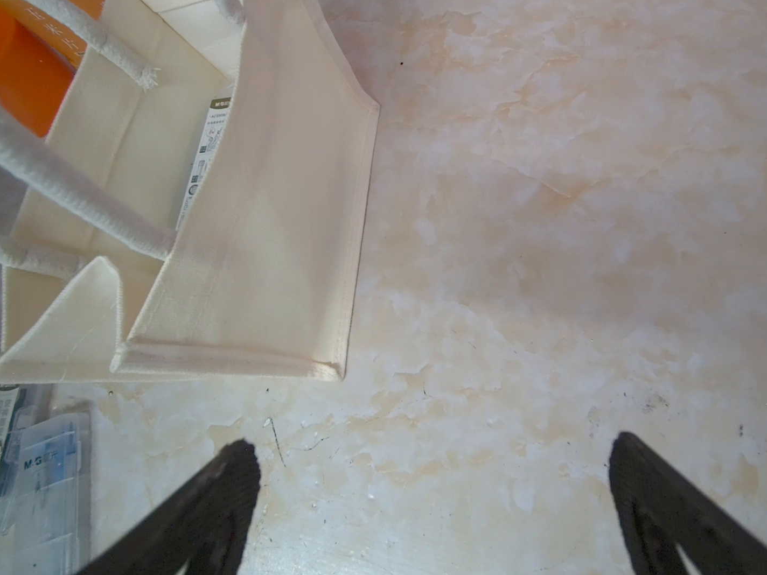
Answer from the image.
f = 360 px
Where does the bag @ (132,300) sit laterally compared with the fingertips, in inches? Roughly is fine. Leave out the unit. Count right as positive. -5
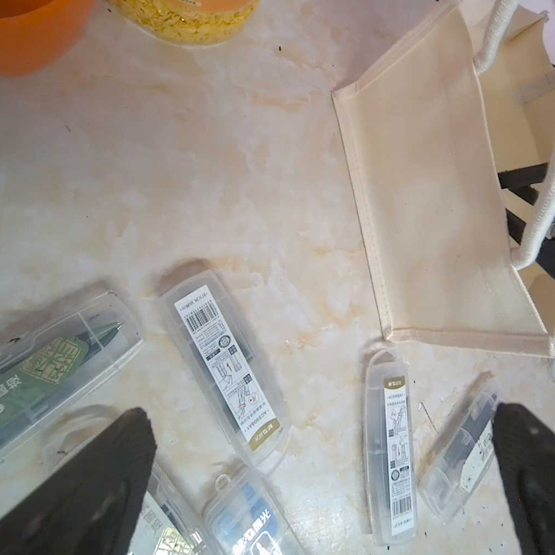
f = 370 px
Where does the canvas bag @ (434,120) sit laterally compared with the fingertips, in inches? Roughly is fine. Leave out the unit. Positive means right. +3
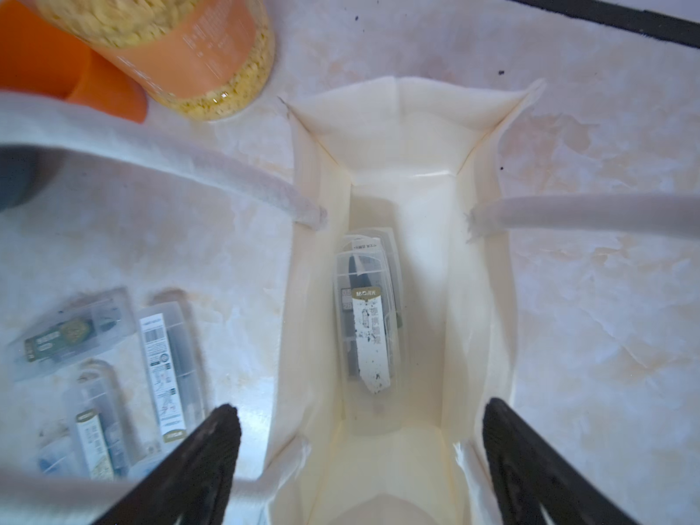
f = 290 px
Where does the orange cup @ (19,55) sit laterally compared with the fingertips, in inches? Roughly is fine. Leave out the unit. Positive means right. -13
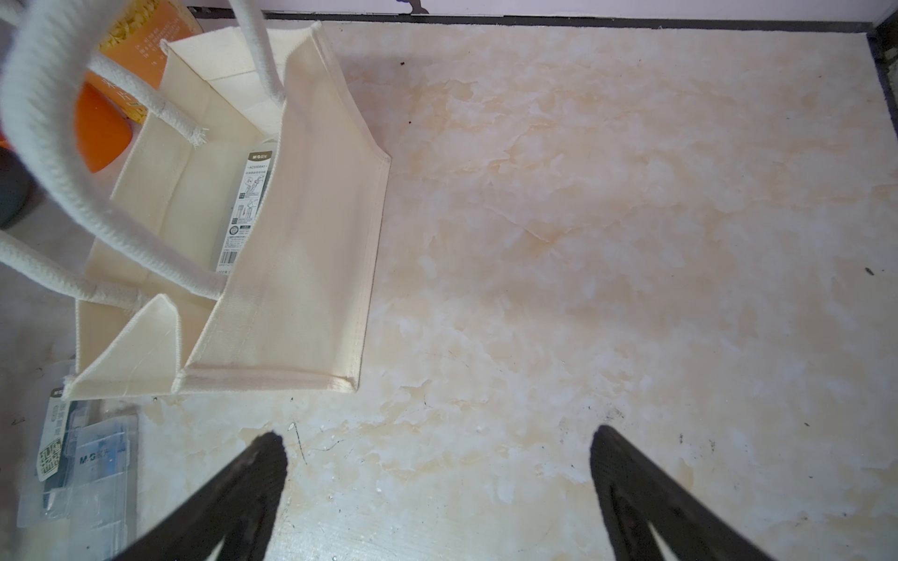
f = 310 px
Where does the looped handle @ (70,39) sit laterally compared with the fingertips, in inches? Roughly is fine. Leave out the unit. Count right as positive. -4
